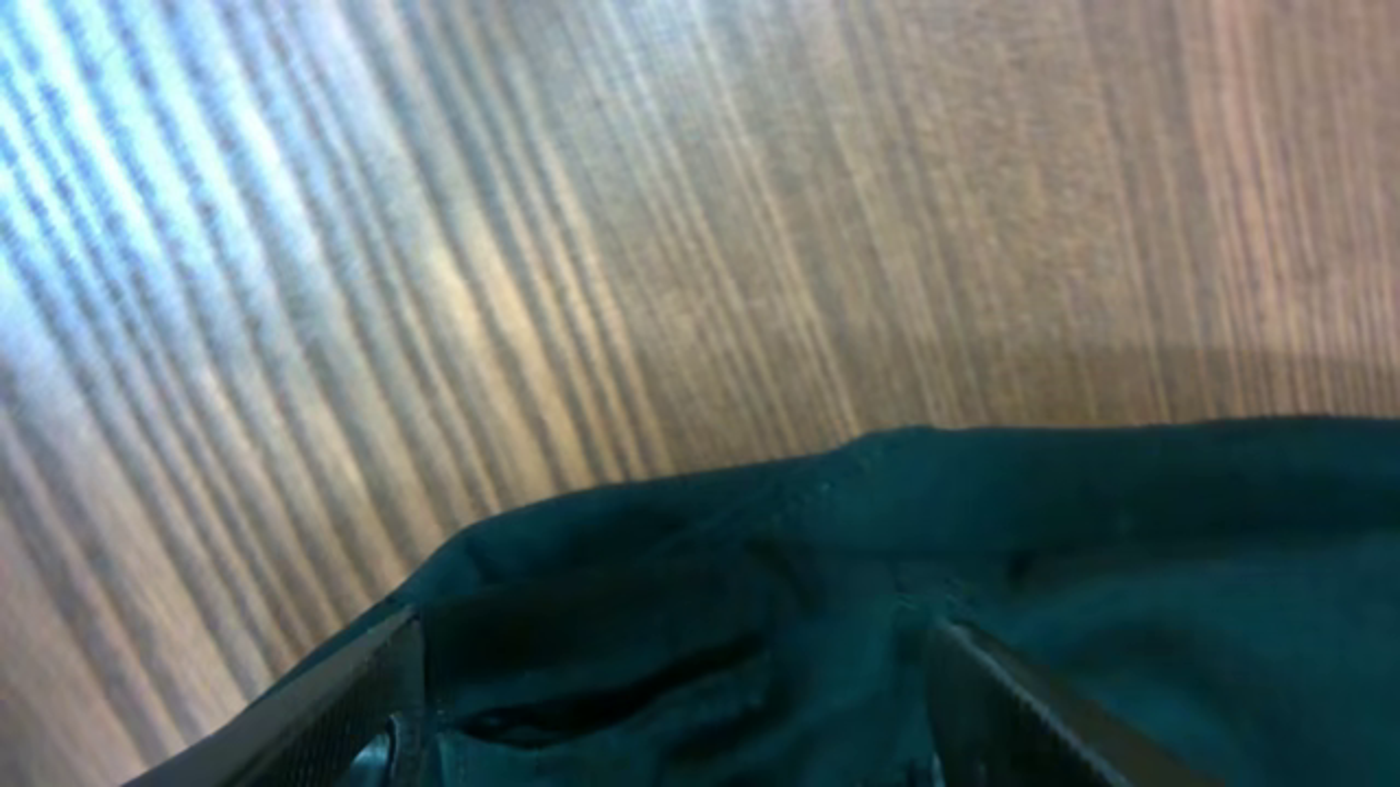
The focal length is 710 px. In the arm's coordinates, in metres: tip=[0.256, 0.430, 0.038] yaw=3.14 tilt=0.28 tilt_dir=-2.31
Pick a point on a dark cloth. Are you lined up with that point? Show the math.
Dark cloth: at (679, 621)
Spot straight below the gripper: (653, 535)
Gap right in the image ≈ 0.003 m
Gap up in the image ≈ -0.015 m
Image right, in the arm's axes = (cos(yaw), sin(yaw)) = (cos(3.14), sin(3.14)) = (-1.000, 0.002)
Image up, in the arm's axes = (-sin(yaw), cos(yaw)) = (-0.002, -1.000)
Move = gap right × image right + gap up × image up = 0.003 × (-1.000, 0.002) + (-0.015) × (-0.002, -1.000) = (-0.003, 0.015) m
New position = tip + move = (0.256, 0.430) + (-0.003, 0.015) = (0.253, 0.445) m
Distance to move = √((-0.003)² + 0.015²) = 0.015 m
Lined up (within 0.02 m)? 0.015 < 0.02, so yes
